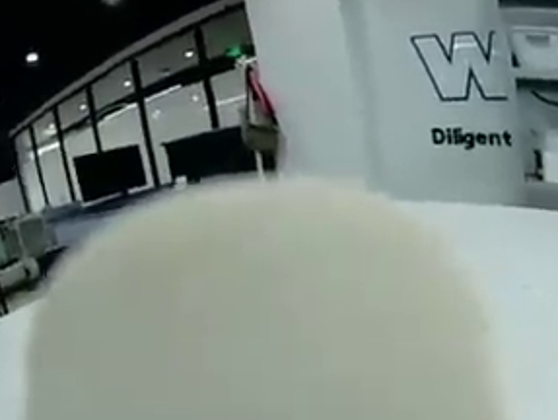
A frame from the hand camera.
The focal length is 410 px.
The spot at pixel (80, 121) appears at a camera distance of 14.8 ft.
Of the spot at pixel (234, 45) and the spot at pixel (117, 203), the camera is closer to the spot at pixel (117, 203).
The range from the camera to the spot at pixel (362, 20) is 8.5 ft.
